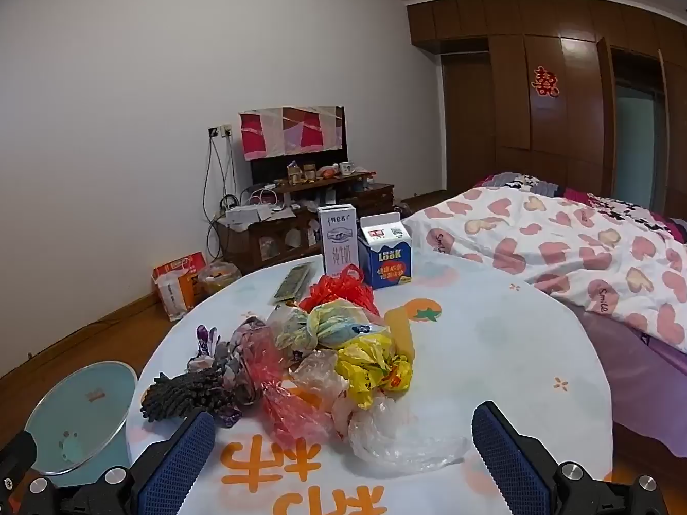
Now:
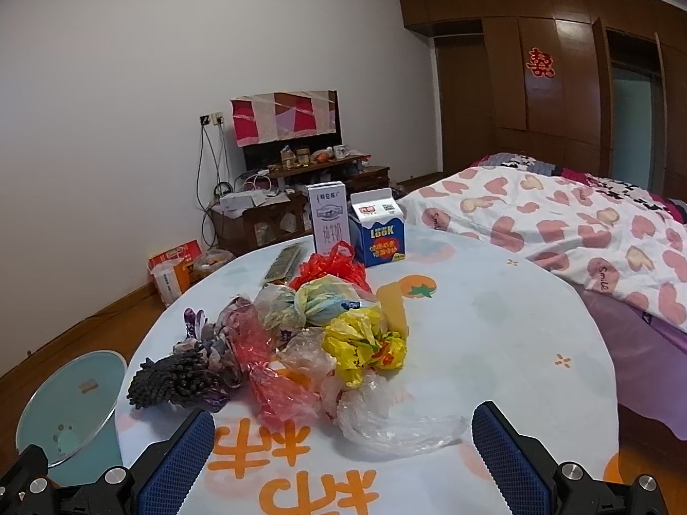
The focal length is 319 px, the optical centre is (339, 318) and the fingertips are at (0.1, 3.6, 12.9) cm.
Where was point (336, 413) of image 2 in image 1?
[347, 433]
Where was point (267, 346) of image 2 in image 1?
[279, 365]
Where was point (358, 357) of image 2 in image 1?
[370, 381]
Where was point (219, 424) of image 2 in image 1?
[232, 439]
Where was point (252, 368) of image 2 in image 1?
[266, 387]
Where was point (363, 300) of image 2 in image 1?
[372, 324]
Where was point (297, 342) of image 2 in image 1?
[309, 363]
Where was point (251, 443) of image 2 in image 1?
[264, 458]
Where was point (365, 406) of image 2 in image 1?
[374, 426]
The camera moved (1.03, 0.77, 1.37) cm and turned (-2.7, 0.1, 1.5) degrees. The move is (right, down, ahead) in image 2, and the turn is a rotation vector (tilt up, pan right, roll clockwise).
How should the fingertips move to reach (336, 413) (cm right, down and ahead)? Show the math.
Match in image 1: (347, 433)
Lens distortion: too large to triangulate
Depth: about 23.8 cm
Right of the camera: about -0.3 cm
Down from the camera: about 7.4 cm
Offset = (right, down, depth) - fingertips = (-0.3, 7.4, 23.8) - (0.1, 3.6, 12.9) = (-0.4, 3.8, 10.9) cm
Between the fingers? no
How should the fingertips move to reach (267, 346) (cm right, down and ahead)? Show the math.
Match in image 1: (279, 365)
Lens distortion: too large to triangulate
Depth: about 29.1 cm
Right of the camera = (x - centre x) * depth / focal length = (267 - 339) * 29.1 / 319 = -6.6 cm
Down from the camera = (y - centre y) * depth / focal length = (346 - 318) * 29.1 / 319 = 2.6 cm
Offset = (right, down, depth) - fingertips = (-6.6, 2.6, 29.1) - (0.1, 3.6, 12.9) = (-6.7, -1.0, 16.2) cm
Between the fingers? no
